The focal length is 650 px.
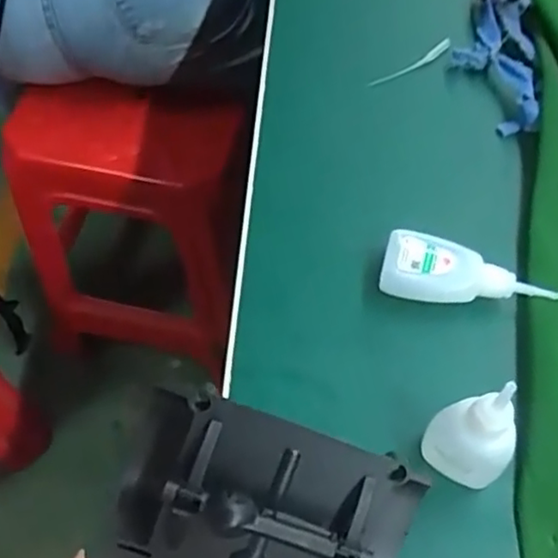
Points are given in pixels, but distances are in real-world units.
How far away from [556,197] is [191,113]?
0.507 meters

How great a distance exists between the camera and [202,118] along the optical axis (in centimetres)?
76.3

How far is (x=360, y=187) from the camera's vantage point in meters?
0.458

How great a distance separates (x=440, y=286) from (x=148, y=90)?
0.533m

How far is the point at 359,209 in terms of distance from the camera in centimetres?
46.2

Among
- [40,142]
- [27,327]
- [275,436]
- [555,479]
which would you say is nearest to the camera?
[275,436]

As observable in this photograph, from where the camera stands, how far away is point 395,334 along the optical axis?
0.338 m

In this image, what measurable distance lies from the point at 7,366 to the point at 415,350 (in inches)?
37.95

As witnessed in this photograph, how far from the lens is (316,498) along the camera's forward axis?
162 millimetres

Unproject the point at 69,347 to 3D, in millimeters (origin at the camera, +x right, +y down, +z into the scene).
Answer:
(-356, 116, 1120)

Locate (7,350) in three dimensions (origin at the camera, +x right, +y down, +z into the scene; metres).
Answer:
(-0.461, 0.122, 1.124)

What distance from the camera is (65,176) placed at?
773 mm

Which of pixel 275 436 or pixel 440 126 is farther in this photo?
pixel 440 126

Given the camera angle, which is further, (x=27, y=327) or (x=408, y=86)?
(x=27, y=327)

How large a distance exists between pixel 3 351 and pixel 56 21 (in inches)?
24.82

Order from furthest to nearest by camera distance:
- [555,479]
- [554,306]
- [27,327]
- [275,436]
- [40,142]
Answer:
[27,327] > [40,142] > [554,306] > [555,479] > [275,436]

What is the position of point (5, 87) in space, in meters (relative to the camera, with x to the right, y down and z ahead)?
(-0.459, -0.322, 1.126)

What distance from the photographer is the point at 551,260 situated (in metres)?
0.337

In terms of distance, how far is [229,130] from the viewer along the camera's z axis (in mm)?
742

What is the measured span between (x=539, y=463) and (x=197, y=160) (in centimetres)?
56.5

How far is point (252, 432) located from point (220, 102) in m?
0.643

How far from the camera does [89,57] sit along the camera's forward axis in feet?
2.400

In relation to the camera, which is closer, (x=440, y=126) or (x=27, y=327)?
(x=440, y=126)
